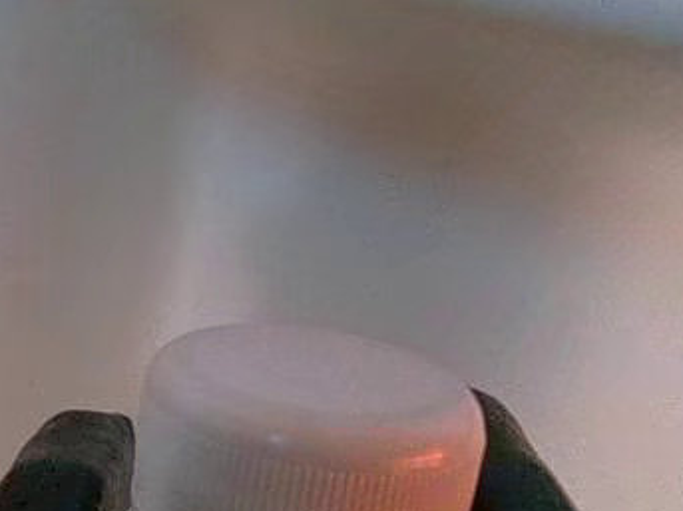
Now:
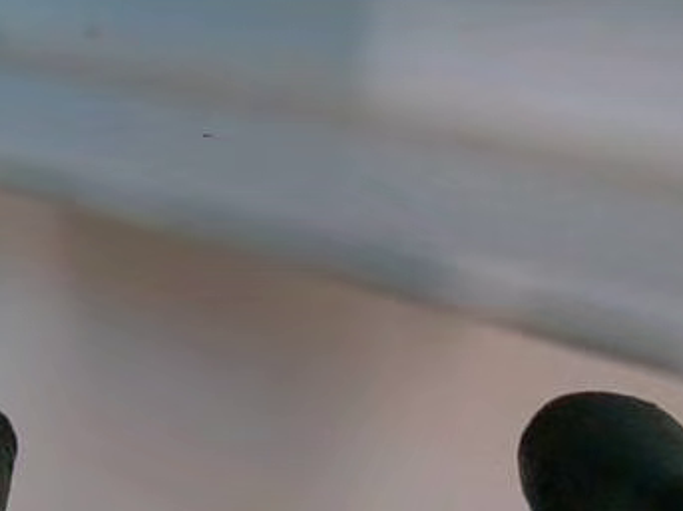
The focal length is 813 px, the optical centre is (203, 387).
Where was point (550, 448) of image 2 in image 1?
on the gripper
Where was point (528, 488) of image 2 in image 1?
on the gripper
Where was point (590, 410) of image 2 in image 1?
on the gripper
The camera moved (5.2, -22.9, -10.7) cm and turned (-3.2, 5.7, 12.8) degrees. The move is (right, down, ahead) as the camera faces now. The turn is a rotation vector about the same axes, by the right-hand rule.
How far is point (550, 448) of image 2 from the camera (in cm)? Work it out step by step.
In image 1: it moves with the camera, so can't triangulate
Depth by eye ~ 9.4 cm
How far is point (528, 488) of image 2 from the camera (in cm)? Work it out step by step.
In image 1: it moves with the camera, so can't triangulate
Depth by eye ~ 9.9 cm
